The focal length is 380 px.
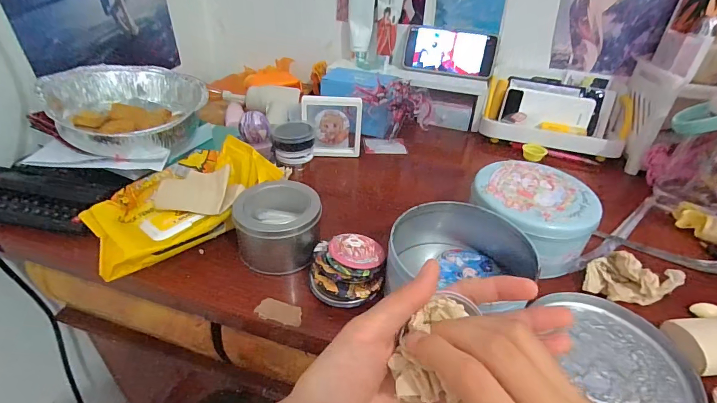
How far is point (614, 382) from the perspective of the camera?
311 millimetres

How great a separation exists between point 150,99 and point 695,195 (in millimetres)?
790

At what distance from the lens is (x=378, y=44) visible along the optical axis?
0.709 meters

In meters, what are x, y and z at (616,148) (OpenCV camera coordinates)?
(0.422, -0.087, 0.616)

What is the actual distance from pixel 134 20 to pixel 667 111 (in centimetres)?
83.0

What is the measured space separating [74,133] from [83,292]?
0.667 feet

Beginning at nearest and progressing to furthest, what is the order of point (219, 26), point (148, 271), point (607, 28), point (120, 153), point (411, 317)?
point (411, 317) → point (148, 271) → point (120, 153) → point (607, 28) → point (219, 26)

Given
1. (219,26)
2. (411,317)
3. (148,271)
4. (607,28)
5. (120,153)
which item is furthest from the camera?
(219,26)

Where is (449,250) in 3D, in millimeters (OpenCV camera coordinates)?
(101, 54, 417)

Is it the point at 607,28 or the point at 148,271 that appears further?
the point at 607,28

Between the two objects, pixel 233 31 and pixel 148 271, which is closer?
pixel 148 271

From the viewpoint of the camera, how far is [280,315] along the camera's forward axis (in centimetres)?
34.7

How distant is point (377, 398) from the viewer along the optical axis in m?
0.201

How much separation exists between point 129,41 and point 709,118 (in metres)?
0.833

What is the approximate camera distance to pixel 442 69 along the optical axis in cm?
70.1

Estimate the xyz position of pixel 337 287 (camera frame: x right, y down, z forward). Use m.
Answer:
(-0.019, 0.079, 0.345)

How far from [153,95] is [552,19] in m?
0.660

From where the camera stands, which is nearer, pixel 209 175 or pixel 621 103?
pixel 209 175

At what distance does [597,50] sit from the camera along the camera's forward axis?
0.649m

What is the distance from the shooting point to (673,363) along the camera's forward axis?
0.325 metres

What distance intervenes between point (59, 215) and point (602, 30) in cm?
83.0

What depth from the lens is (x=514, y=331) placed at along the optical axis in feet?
0.578

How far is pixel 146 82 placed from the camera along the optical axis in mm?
553
